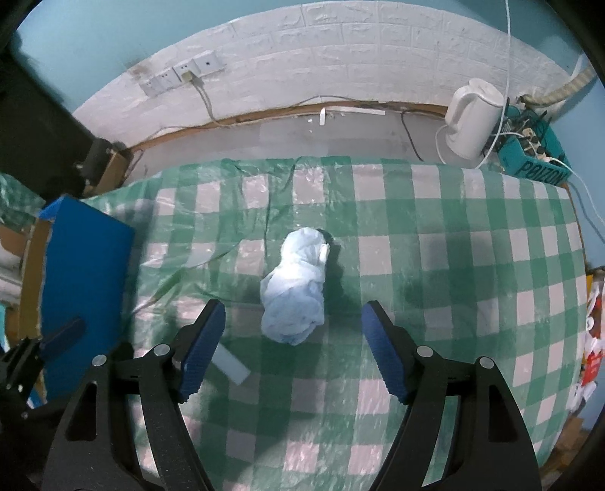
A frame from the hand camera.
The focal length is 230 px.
If the image centre were the origin and the x-axis pointed left, would the white kettle's x value be positive or negative?
negative
If the hand sits mid-frame, which side of it, right or left, has more room to spare because of the white kettle?
left
